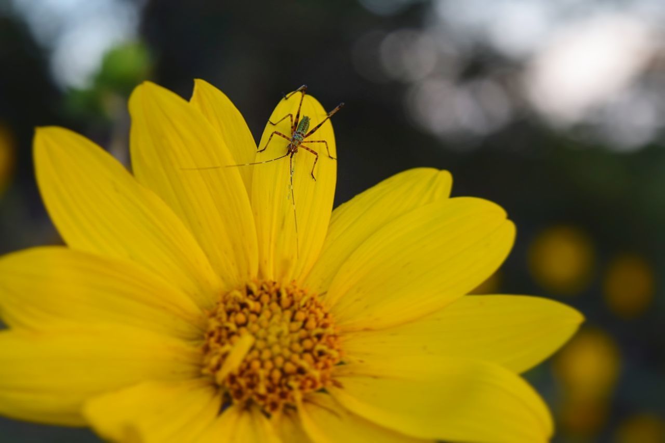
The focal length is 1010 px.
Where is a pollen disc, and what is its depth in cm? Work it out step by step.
Location: (270, 344)
Opposite edges: (205, 341), (340, 348)
Size in pixels = √((340 − 205)² + (348 − 341)²) = 135 px
Physical size ≈ 1.5 cm
Distance = focal length × physical size ÷ size in pixels = 1010 × 1.5 ÷ 135 = 11.2 cm
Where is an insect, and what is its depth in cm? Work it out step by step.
Location: (294, 143)
Opposite edges: (296, 252), (306, 85)
Size in pixels = √((306 − 296)² + (252 − 85)²) = 167 px
Physical size ≈ 2.1 cm
Distance = focal length × physical size ÷ size in pixels = 1010 × 2.1 ÷ 167 = 12.7 cm
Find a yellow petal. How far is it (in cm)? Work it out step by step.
Location: (477, 331)
Opposite edges: (344, 343), (581, 321)
Size in pixels = √((581 − 344)² + (343 − 321)²) = 238 px
Physical size ≈ 2.7 cm
Distance = focal length × physical size ÷ size in pixels = 1010 × 2.7 ÷ 238 = 11.5 cm
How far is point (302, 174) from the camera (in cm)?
12.4
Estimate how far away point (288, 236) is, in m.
0.121
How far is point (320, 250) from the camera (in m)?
0.121
